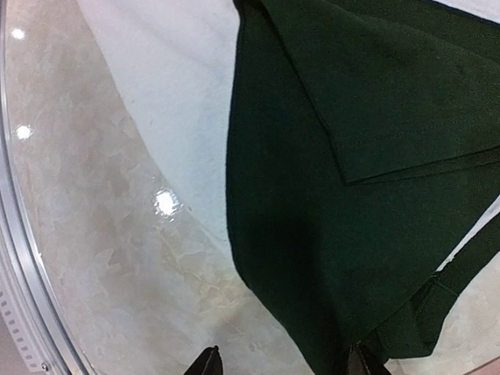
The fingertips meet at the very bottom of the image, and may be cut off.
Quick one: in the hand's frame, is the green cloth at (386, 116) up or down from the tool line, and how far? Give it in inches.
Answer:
up by 2.7 inches
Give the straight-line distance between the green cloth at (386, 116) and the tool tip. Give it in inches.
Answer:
5.6 inches
